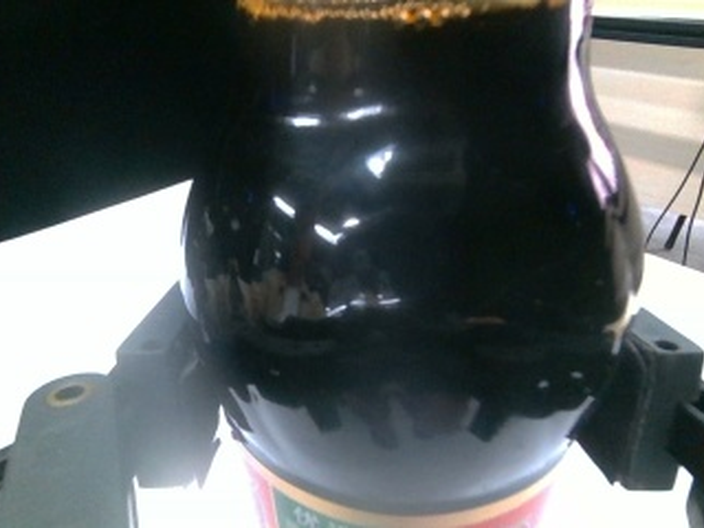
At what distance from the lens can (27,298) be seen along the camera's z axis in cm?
32.6

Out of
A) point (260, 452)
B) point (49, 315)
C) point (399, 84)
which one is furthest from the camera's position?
point (49, 315)

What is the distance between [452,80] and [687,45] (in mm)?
1069

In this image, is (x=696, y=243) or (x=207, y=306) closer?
(x=207, y=306)

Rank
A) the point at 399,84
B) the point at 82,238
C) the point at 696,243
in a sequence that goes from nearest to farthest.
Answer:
the point at 399,84 < the point at 82,238 < the point at 696,243

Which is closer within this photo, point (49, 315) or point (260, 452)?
point (260, 452)

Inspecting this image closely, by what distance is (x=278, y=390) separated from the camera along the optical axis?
0.060 meters

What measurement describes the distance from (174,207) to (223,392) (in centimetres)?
40.0

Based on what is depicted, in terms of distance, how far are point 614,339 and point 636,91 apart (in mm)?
1398

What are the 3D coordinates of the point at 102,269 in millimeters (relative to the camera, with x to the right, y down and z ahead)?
(-188, 4, 355)

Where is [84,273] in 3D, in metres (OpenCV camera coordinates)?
(-0.199, 0.007, 0.349)

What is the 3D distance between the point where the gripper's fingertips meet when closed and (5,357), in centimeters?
27.4

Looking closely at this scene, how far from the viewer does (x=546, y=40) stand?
4.6 centimetres

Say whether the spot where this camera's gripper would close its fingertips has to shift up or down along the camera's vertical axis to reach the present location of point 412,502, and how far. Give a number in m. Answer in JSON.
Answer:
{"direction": "down", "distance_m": 0.027}

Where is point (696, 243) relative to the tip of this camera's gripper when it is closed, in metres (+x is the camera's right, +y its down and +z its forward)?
(0.948, -0.064, 1.227)

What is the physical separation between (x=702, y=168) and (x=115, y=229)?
1314 millimetres

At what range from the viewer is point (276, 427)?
6.4 centimetres

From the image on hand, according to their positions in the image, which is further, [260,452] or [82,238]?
[82,238]

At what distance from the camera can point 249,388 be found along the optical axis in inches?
2.49

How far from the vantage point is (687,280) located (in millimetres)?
361

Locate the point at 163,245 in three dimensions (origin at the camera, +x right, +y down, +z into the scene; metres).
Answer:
(-0.152, -0.015, 0.381)

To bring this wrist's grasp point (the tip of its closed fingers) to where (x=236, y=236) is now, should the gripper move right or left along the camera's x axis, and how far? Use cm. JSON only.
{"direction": "left", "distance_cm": 1.9}

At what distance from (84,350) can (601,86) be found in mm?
1358

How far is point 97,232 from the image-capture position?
401 millimetres

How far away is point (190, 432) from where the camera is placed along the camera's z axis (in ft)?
0.249

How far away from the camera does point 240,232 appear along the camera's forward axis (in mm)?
55
